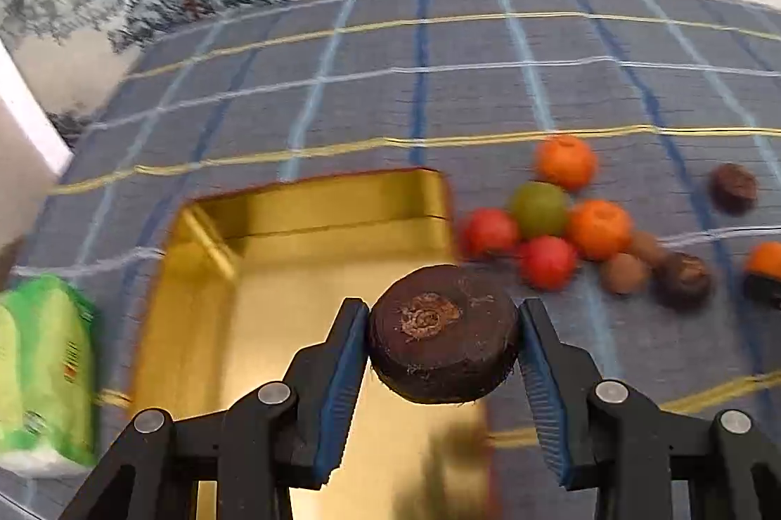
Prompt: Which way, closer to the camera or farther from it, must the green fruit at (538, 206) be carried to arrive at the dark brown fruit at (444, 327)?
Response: closer

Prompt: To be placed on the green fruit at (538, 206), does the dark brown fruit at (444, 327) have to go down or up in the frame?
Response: up

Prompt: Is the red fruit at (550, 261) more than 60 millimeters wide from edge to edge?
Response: no

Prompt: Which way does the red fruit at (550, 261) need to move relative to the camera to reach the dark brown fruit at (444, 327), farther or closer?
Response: closer

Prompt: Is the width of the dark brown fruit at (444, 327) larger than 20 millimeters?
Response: yes

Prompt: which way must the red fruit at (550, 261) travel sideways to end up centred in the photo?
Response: left

